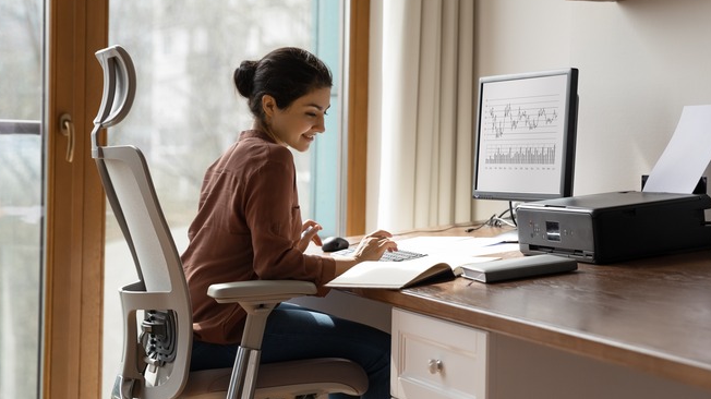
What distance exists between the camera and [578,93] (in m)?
2.37

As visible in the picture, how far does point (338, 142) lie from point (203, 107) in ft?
1.93

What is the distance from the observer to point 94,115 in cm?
240

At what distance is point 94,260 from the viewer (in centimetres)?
243

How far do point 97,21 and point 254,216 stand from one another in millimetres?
1072

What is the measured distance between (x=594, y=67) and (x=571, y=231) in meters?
0.77

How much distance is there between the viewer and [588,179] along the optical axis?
93.5 inches

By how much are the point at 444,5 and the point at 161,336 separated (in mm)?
1761

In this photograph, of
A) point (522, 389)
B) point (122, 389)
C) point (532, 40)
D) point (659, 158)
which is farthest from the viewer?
point (532, 40)

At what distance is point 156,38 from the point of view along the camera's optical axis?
2535mm

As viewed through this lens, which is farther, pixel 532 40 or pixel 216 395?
pixel 532 40

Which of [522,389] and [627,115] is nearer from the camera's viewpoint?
[522,389]

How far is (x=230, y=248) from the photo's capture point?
5.60 ft

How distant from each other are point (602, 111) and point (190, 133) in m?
1.24

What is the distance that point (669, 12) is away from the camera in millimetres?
2115

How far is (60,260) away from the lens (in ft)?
7.75

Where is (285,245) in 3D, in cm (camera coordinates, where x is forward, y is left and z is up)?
(162, 14, -9)

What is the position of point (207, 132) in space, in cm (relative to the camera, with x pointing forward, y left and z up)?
(267, 47, 21)

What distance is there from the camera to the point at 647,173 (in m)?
2.19

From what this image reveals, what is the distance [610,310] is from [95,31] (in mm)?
1723

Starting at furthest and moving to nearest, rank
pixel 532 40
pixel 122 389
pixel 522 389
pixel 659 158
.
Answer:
pixel 532 40 → pixel 659 158 → pixel 122 389 → pixel 522 389

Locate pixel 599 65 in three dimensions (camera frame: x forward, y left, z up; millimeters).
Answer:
(2314, -675, 370)
